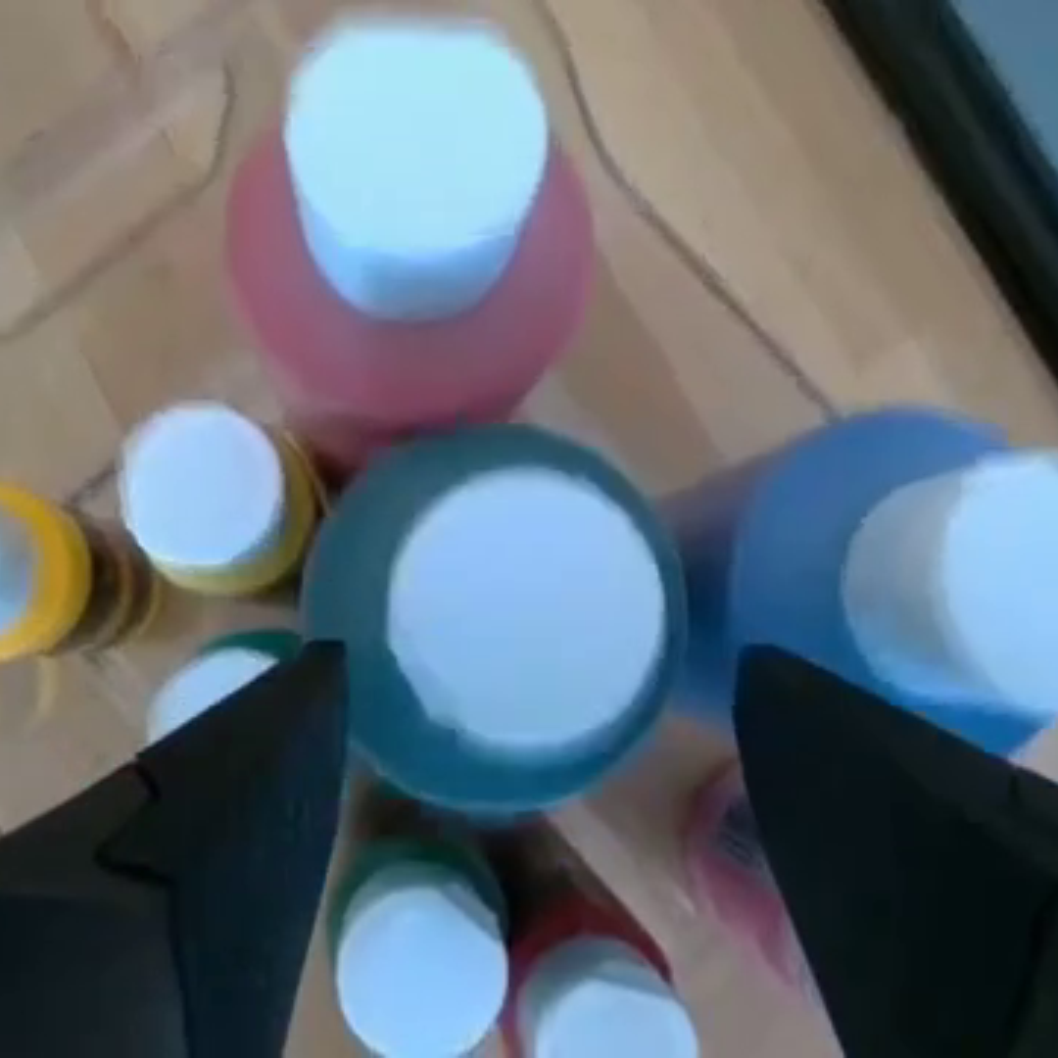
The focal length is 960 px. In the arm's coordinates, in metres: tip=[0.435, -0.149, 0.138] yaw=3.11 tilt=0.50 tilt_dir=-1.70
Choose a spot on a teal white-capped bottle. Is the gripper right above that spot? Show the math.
Teal white-capped bottle: at (512, 615)
Where the gripper would land: (553, 685)
Error right in the image ~ -0.005 m
Error up in the image ~ 0.008 m
Image right, in the arm's axes = (cos(yaw), sin(yaw)) = (cos(3.11), sin(3.11)) = (-1.000, 0.032)
Image up, in the arm's axes = (-sin(yaw), cos(yaw)) = (-0.032, -1.000)
Move = error right * image right + error up * image up = -0.005 * (-1.000, 0.032) + 0.008 * (-0.032, -1.000) = (0.005, -0.008) m
New position = tip + move = (0.435, -0.149) + (0.005, -0.008) = (0.440, -0.157) m
Length of the move = sqrt(0.005**2 + (-0.008)**2) = 0.009 m
Lined up (within 0.02 m)? 0.009 < 0.02, so yes
